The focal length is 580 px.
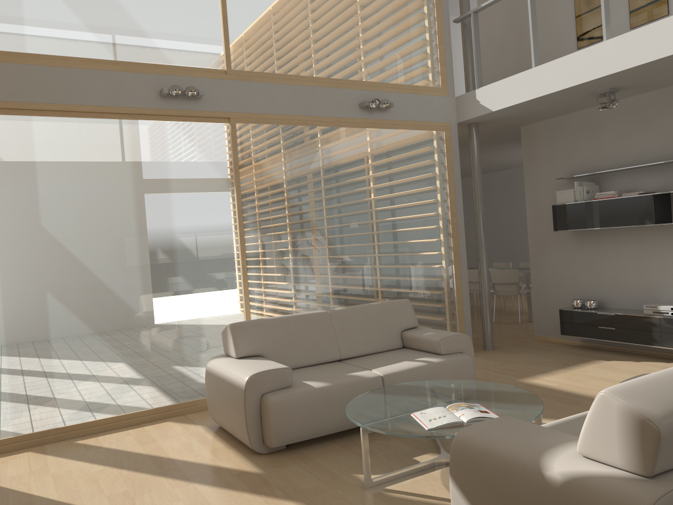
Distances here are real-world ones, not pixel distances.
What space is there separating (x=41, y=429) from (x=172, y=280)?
1553 millimetres

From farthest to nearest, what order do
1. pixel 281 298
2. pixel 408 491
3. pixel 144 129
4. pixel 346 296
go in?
pixel 346 296 > pixel 281 298 > pixel 144 129 > pixel 408 491

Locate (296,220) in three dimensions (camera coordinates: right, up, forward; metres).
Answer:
(-0.40, 0.31, 5.74)

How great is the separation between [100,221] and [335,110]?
8.37 feet

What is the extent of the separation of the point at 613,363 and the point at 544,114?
9.36 feet

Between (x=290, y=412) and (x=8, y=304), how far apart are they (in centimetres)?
240

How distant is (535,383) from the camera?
5328 millimetres

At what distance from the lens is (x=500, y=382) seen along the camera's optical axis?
214 inches

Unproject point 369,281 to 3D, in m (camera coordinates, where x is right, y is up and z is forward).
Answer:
(0.35, -0.31, 6.15)

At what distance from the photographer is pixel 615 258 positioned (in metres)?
6.38

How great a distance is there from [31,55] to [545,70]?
4582 millimetres

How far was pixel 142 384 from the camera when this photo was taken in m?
5.01

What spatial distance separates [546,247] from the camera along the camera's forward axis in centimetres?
718

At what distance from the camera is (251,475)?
12.0 ft

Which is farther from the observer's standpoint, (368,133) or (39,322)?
(368,133)

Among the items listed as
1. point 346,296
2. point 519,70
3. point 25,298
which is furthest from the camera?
point 519,70

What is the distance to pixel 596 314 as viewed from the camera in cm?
630

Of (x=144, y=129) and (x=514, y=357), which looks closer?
(x=144, y=129)

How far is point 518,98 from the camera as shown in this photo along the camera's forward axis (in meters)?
5.98

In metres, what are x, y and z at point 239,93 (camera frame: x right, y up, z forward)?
(-0.91, 1.49, 5.48)

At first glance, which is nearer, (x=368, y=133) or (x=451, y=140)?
(x=368, y=133)

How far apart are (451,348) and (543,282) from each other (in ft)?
9.62

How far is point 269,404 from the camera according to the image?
12.8 feet
